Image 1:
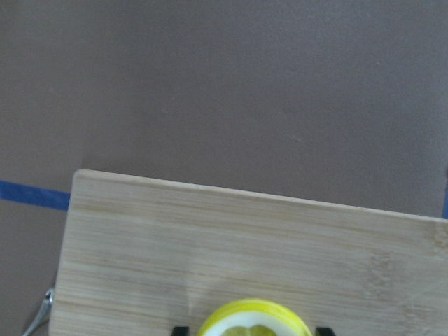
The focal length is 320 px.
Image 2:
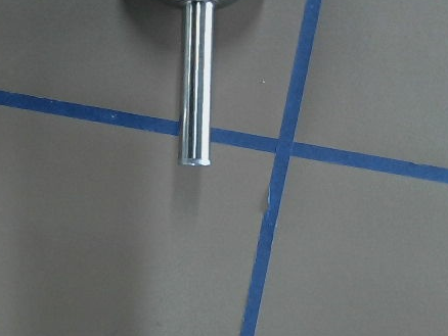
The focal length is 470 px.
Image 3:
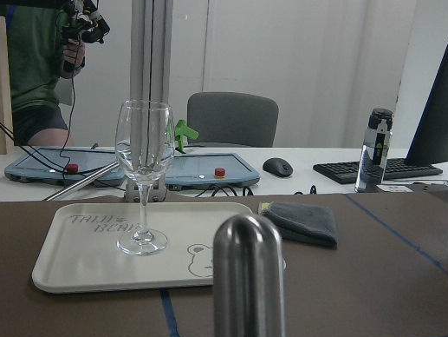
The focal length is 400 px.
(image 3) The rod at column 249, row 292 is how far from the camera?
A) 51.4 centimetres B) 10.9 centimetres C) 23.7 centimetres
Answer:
B
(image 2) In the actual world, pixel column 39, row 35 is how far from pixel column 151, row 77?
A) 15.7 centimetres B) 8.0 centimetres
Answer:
B
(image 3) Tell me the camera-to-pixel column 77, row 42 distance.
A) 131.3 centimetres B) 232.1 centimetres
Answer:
A
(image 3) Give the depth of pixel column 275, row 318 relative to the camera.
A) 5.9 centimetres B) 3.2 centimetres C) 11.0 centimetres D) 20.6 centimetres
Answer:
C
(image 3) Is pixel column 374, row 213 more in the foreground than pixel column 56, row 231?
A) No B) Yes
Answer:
A
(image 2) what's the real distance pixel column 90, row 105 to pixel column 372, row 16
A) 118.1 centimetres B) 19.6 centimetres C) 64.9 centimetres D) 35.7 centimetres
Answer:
B
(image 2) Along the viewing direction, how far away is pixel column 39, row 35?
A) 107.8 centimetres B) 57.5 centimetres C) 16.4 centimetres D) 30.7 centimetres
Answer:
D
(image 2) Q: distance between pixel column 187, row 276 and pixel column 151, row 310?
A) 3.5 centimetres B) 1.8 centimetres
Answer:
A
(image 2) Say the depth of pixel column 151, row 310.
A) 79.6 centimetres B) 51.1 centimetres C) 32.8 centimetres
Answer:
C
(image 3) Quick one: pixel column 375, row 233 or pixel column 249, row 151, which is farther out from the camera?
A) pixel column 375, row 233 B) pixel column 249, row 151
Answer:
B
